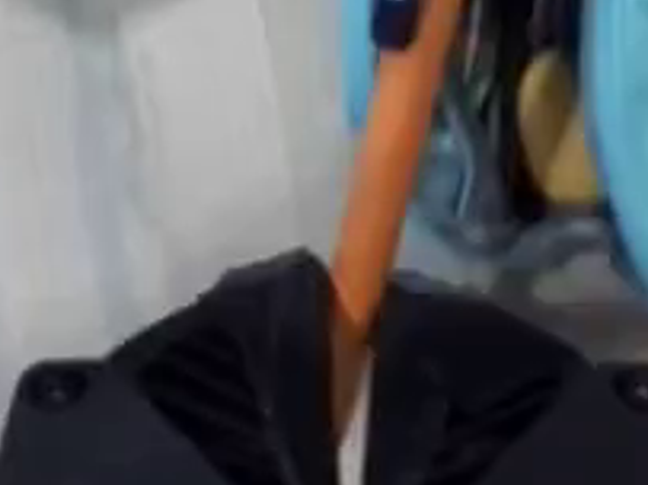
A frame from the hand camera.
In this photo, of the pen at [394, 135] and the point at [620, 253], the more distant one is the point at [620, 253].
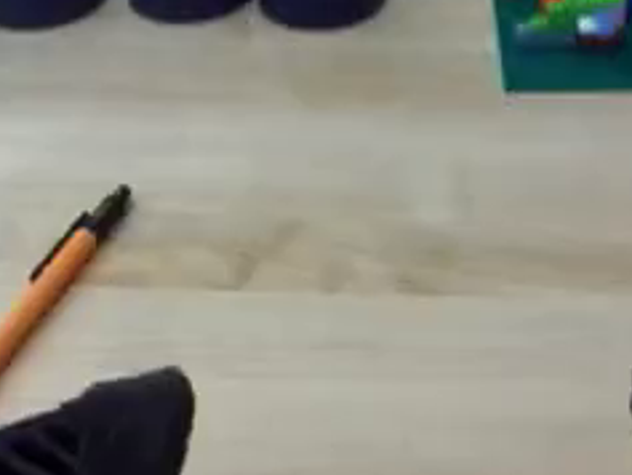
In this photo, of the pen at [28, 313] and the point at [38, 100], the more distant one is the point at [38, 100].
